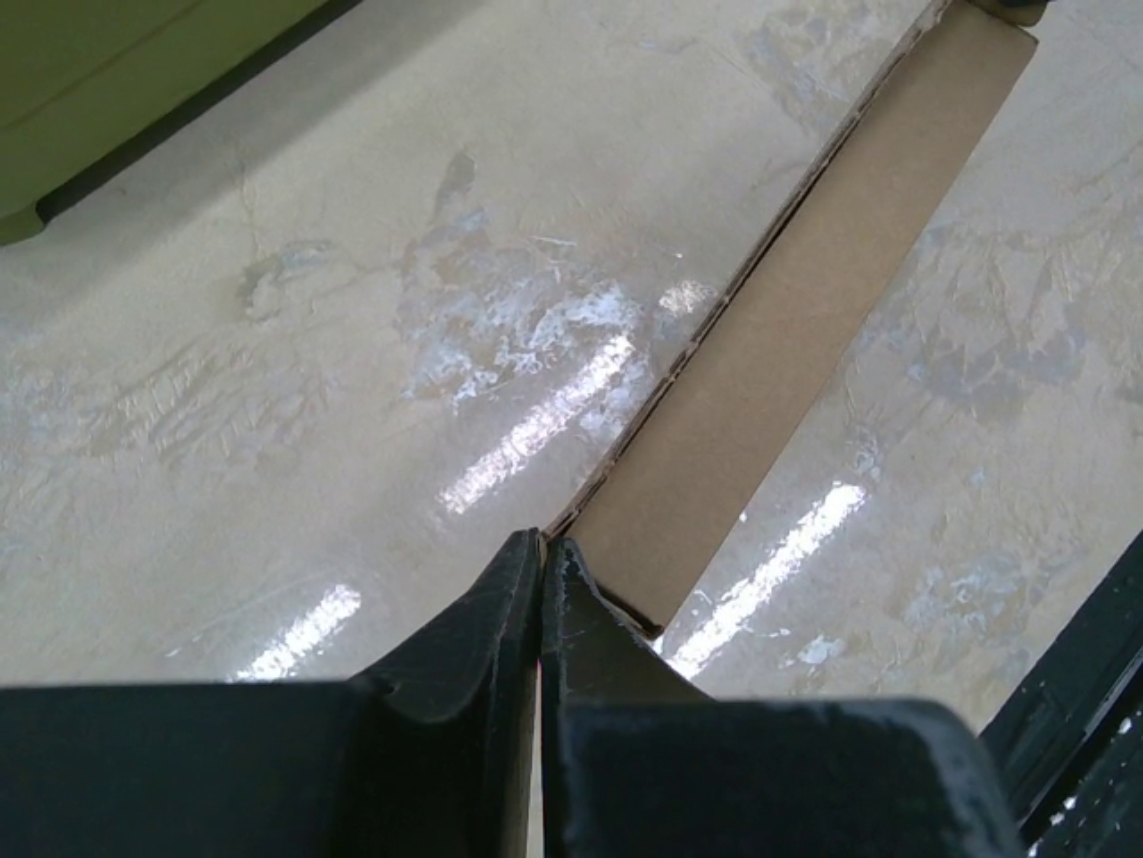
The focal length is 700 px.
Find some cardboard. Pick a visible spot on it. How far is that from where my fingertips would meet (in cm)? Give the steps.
Where the fingertips would meet: at (544, 550), depth ~ 14.8 cm
Cardboard: at (649, 522), depth ~ 15.2 cm
Ahead = object depth - fingertip depth = 15.2 - 14.8 = 0.4 cm
Right of the fingertips ~ 2.3 cm
Down from the fingertips ~ -0.5 cm
Distance = sqrt(ahead**2 + right**2 + down**2) = sqrt(0.4**2 + 2.3**2 + (-0.5)**2) = 2.4 cm
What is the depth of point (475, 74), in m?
0.323
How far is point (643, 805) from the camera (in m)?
0.030
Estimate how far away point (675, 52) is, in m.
0.336
